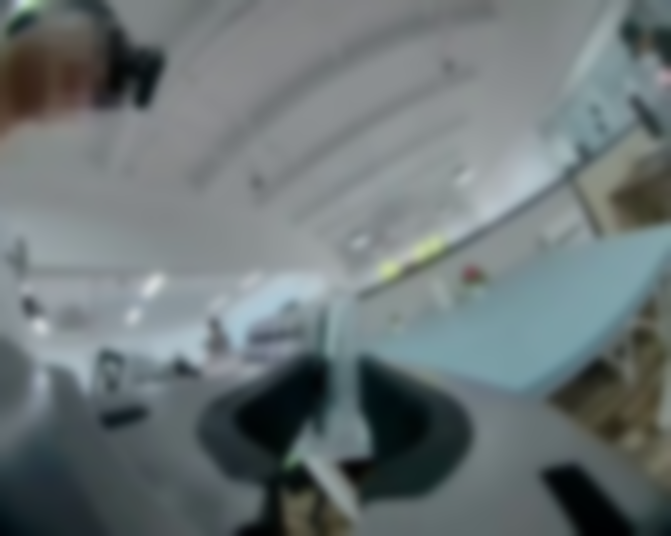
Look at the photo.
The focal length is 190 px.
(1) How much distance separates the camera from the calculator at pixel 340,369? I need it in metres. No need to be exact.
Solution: 0.1 metres.
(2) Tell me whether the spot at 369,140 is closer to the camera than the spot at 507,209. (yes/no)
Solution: Yes.
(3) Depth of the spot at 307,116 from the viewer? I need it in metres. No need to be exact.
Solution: 2.5 metres.
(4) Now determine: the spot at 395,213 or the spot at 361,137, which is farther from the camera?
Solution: The spot at 395,213.
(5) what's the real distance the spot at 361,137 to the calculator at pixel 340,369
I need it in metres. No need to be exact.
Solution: 4.2 metres.
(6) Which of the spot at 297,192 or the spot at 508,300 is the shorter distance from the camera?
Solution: The spot at 508,300.
